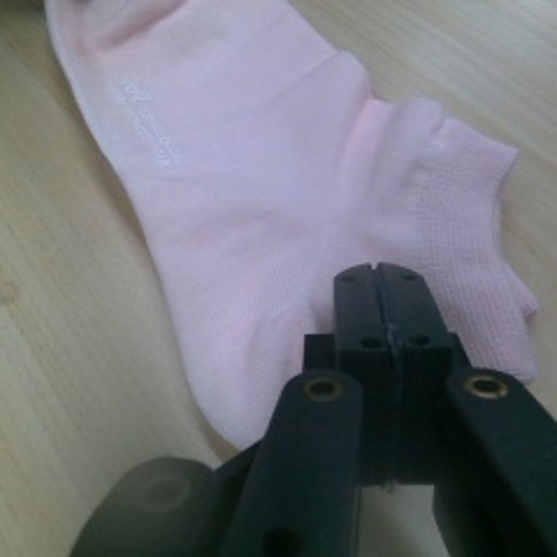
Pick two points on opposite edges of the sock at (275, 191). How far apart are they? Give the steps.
Physical size ≈ 8.3 cm
Edge pixels: (143, 224), (490, 140)
Apparent size = √((490 - 143)² + (224 - 140)²) = 357 px
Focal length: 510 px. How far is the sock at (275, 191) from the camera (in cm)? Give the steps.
Distance from the camera = focal length · physical size / apparent size = 510 · 8.3 / 357 = 11.9 cm
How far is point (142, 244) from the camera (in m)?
0.118
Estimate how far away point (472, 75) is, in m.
0.175
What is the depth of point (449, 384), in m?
0.068
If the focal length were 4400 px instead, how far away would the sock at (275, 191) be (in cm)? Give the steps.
Distance from the camera = focal length · physical size / apparent size = 4400 · 8.3 / 357 = 102.3 cm
